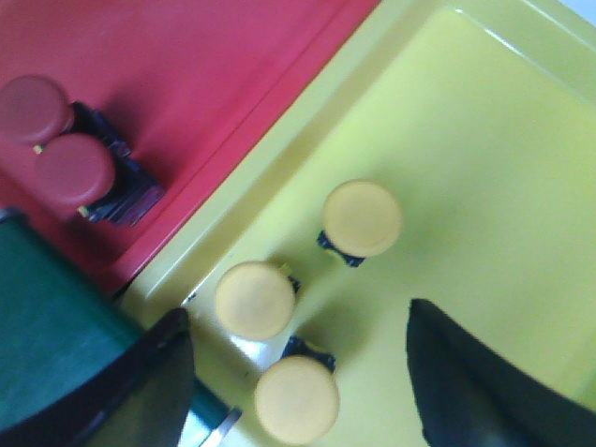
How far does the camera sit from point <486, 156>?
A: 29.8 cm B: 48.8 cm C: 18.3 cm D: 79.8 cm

A

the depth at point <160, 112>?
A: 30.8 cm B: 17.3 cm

A

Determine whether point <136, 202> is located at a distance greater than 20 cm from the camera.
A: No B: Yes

B

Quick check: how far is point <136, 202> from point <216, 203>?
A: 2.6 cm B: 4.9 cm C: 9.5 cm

B

